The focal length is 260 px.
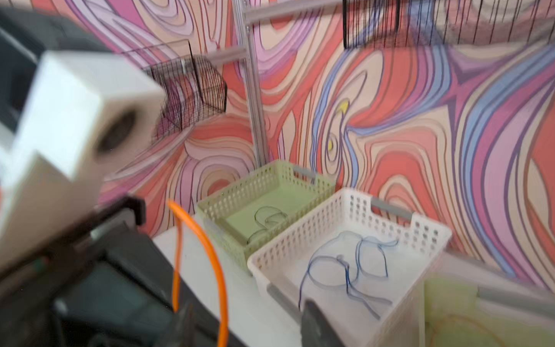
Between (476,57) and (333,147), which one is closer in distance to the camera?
(476,57)

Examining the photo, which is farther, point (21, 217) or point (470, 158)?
point (470, 158)

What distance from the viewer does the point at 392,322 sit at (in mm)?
393

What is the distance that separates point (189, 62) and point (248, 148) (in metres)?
0.335

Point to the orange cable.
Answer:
(223, 299)

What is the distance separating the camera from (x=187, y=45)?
2.141 feet

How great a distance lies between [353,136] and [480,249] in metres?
0.311

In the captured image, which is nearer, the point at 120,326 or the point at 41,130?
the point at 41,130

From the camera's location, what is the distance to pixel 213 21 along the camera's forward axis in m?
0.685

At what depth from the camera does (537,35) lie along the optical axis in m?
0.396

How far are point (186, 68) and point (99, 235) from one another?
61.2cm

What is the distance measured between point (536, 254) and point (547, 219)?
0.210ft

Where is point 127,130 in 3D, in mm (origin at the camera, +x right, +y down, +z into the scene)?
(-48, -13, 77)

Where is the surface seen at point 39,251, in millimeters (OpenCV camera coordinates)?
(-99, 30, 95)

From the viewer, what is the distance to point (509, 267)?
0.522 m

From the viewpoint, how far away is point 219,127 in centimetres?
78.6

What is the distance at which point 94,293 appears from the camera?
0.089 metres

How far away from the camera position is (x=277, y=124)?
0.832 meters
